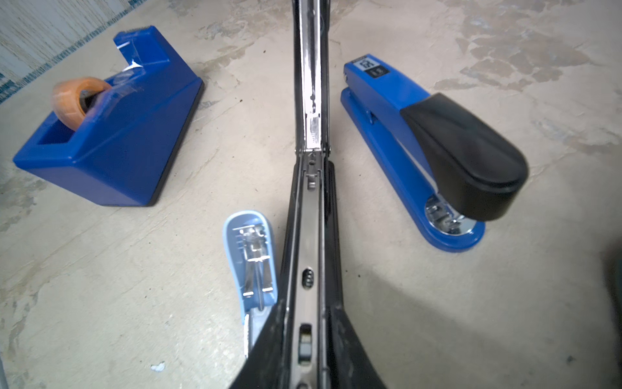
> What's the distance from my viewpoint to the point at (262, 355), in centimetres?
6.5 cm
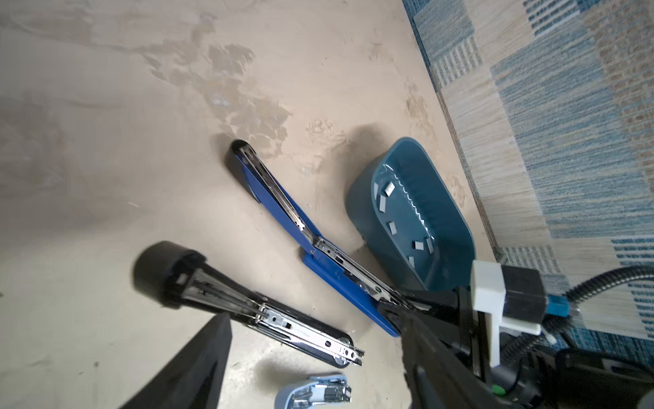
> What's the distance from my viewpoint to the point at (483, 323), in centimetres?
23.5 cm
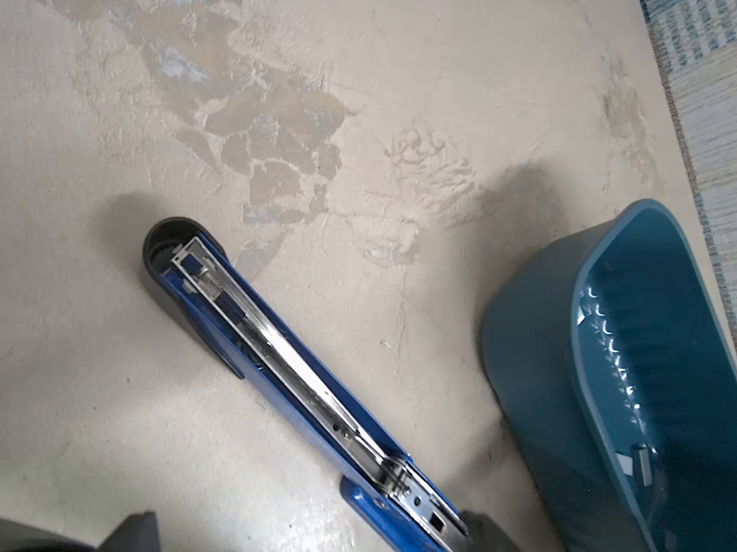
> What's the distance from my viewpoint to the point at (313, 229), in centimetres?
21.5 cm
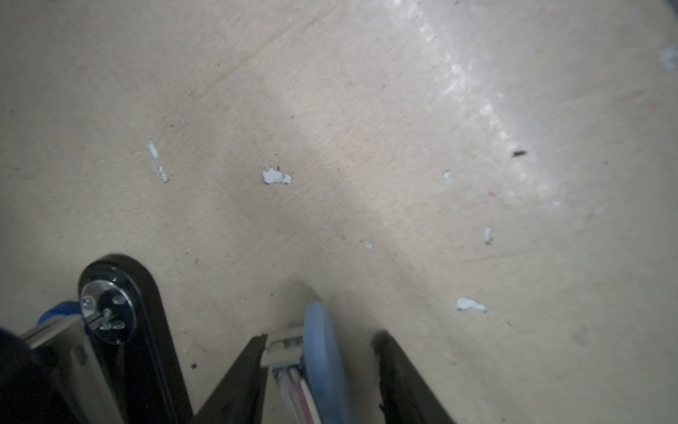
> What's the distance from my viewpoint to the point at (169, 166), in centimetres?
9.5 cm
